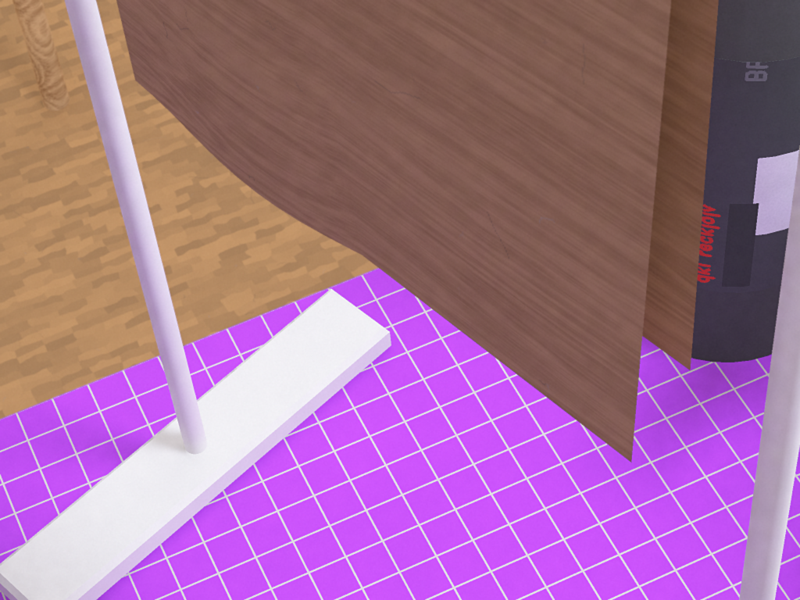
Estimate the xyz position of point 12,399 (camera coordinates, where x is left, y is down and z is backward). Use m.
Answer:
(0.358, 0.092, -1.850)

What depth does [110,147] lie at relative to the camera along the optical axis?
564mm

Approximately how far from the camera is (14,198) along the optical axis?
6.576ft

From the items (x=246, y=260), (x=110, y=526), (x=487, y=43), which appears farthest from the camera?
(x=246, y=260)

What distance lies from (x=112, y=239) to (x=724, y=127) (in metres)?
1.40

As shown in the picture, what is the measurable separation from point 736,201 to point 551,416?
108 millimetres

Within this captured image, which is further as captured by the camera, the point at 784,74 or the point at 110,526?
the point at 110,526

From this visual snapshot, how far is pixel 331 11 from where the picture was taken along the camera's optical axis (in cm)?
41.2

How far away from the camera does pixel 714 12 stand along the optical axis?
13.63 inches

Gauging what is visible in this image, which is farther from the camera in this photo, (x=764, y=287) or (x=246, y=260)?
(x=246, y=260)

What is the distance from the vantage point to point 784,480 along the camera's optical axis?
16.18 inches

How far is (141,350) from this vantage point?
1.88 meters

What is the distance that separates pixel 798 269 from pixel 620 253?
0.134ft

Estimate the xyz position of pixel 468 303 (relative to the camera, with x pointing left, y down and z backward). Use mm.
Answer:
(-15, 1, -445)

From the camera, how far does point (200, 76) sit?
475 millimetres

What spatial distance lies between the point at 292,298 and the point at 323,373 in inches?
47.29

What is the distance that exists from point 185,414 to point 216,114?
20.6 cm

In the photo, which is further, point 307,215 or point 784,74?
point 784,74

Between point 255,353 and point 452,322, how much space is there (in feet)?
0.86

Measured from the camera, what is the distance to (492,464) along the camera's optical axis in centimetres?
69.0

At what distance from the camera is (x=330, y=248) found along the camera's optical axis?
193.7cm

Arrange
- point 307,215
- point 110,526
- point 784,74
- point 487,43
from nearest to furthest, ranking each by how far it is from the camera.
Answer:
point 487,43
point 307,215
point 784,74
point 110,526

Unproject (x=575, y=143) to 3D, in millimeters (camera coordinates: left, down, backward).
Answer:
(-33, -29, -375)
